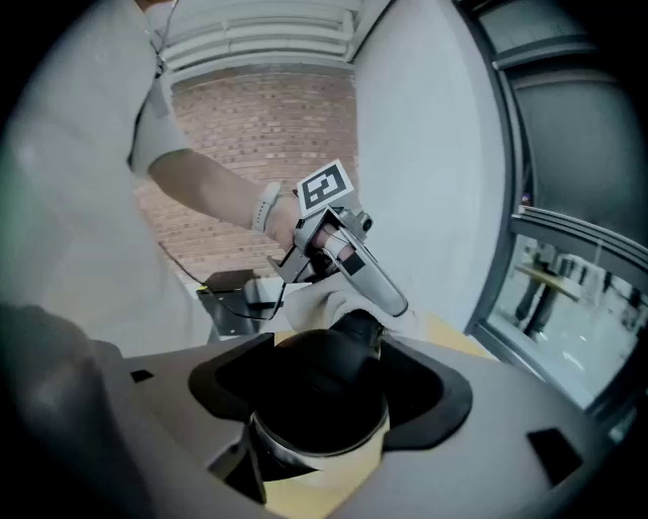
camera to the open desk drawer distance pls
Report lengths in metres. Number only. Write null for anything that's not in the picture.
null
